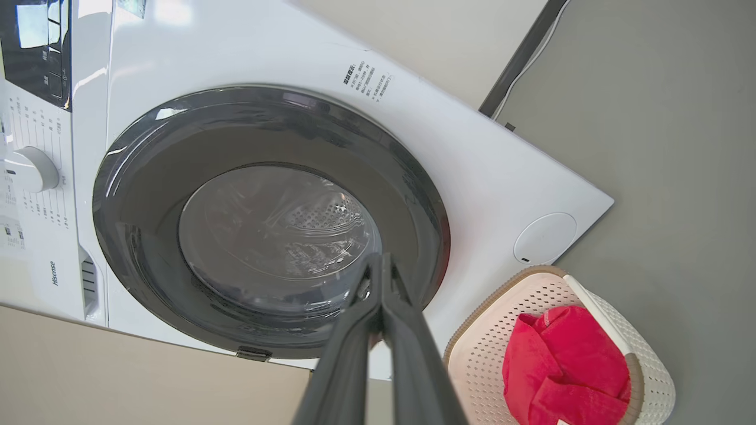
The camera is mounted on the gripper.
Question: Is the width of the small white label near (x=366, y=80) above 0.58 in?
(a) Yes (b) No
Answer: a

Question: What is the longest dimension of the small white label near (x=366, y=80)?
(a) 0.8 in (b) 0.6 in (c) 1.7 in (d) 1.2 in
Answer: c

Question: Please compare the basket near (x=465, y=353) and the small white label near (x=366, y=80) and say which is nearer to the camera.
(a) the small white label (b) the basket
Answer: a

